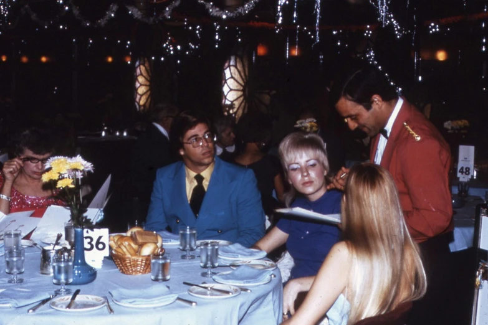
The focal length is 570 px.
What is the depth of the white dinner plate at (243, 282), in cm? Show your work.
Opposite edges: (212, 278), (272, 277)
Real size ≈ 23.1 cm
Size in pixels = √((272 − 212)² + (278 − 277)²) = 60 px
Distance = focal length × real size ÷ size in pixels = 570 × 23.1 ÷ 60 = 219.4 cm
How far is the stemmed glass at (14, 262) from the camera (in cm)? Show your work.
Opposite edges: (14, 247), (16, 283)
Real size ≈ 14.3 cm
Size in pixels = √((16 − 14)² + (283 − 247)²) = 36 px
Distance = focal length × real size ÷ size in pixels = 570 × 14.3 ÷ 36 = 226.4 cm
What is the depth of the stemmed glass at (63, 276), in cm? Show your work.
Opposite edges: (61, 251), (61, 295)
Real size ≈ 16.5 cm
Size in pixels = 295 − 251 = 44 px
Distance = focal length × real size ÷ size in pixels = 570 × 16.5 ÷ 44 = 213.8 cm
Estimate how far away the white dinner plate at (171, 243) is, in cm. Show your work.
Opposite edges: (162, 242), (179, 243)
Real size ≈ 8.8 cm
Size in pixels = √((179 − 162)² + (243 − 242)²) = 17 px
Distance = focal length × real size ÷ size in pixels = 570 × 8.8 ÷ 17 = 295.1 cm
